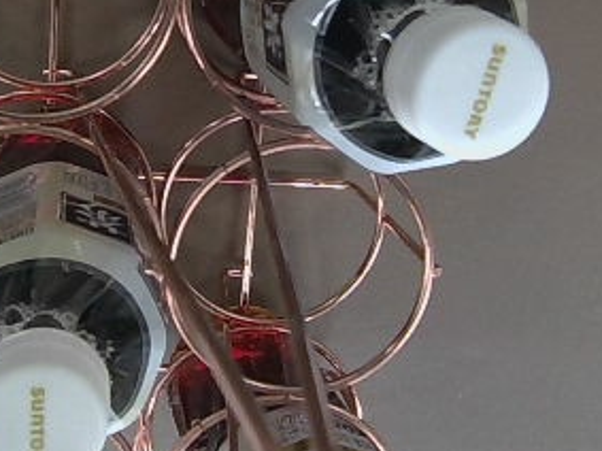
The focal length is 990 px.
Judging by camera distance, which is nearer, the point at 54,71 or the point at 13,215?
the point at 13,215

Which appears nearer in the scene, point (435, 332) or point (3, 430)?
point (3, 430)

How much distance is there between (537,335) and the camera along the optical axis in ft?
1.547

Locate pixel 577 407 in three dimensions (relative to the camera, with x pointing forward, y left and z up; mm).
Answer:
(487, -128, -84)

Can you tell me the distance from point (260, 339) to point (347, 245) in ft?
0.191

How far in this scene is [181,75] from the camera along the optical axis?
40.9cm

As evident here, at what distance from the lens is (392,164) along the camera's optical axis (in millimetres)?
262

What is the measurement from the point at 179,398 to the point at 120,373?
0.559 ft

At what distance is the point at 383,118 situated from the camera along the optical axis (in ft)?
0.804

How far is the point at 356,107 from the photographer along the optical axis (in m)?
0.249

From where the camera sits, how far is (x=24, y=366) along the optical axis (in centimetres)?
22.5

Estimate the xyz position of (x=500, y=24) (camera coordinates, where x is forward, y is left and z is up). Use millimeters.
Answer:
(216, -43, 44)

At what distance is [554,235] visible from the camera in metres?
0.456

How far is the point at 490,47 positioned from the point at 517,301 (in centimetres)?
26.6

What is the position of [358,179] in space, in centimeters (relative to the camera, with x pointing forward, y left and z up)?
(43.4, -2.5, 2.0)

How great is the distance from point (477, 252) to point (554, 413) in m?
0.091

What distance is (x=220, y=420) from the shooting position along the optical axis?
0.376 m

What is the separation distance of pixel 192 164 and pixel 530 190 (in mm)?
149

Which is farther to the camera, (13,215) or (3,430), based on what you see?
(13,215)

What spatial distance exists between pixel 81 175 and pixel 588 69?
0.225 metres

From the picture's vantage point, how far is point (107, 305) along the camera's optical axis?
0.852 feet

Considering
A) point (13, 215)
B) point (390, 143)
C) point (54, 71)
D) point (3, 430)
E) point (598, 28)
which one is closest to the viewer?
point (3, 430)

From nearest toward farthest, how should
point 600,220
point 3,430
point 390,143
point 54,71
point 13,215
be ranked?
1. point 3,430
2. point 390,143
3. point 13,215
4. point 54,71
5. point 600,220
